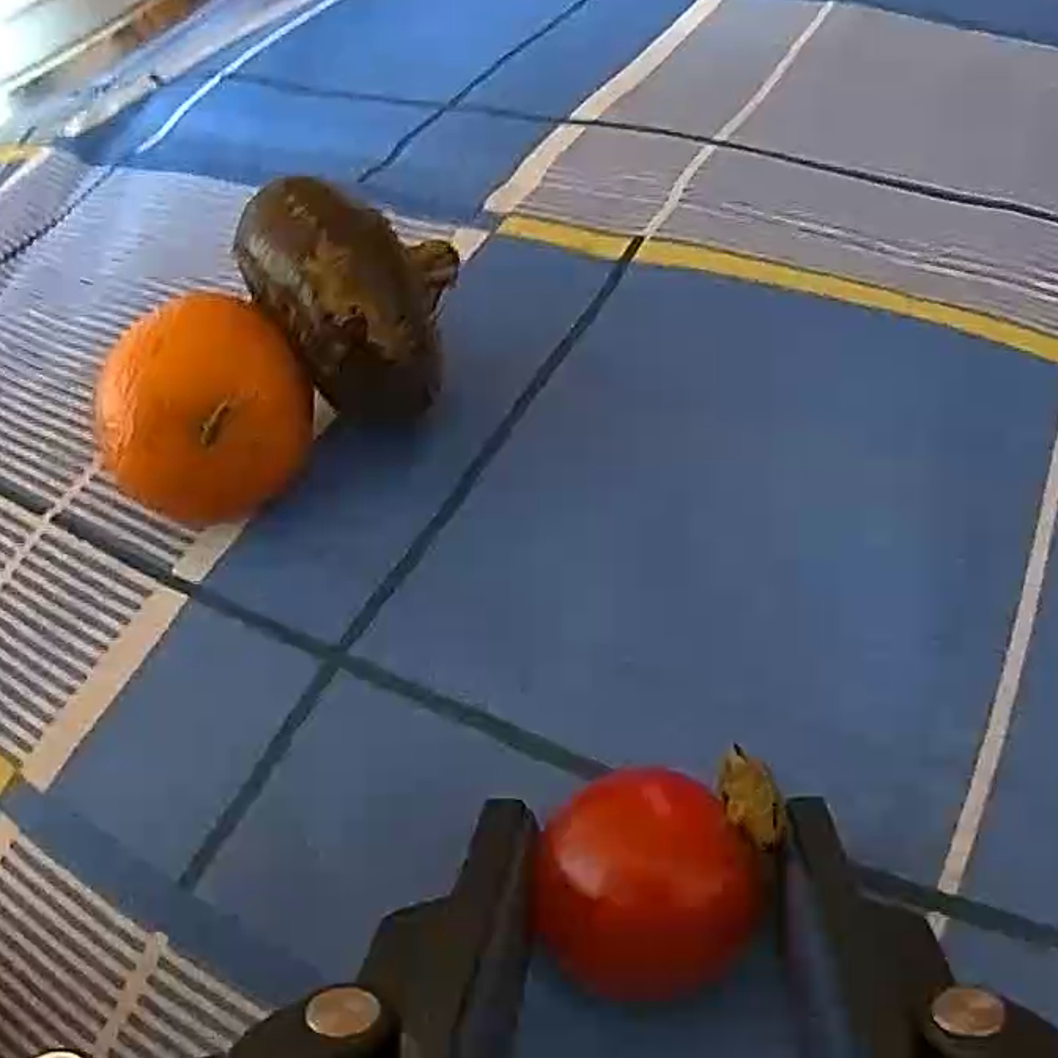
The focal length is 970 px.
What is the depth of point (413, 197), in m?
0.218
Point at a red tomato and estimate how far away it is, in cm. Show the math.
Position in the image: (641, 874)
Endpoints: (549, 949), (733, 826)
Apparent size = √((733 - 549)² + (949 - 826)²) = 221 px
Actual size ≈ 2.5 cm
Distance = focal length · actual size / apparent size = 970 · 2.5 / 221 = 11.0 cm
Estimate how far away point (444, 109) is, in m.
0.244
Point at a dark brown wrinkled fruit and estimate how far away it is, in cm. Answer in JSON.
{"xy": [336, 277], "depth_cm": 14.1}
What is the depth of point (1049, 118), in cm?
22.7
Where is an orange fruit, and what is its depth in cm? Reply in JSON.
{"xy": [203, 399], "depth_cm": 13.9}
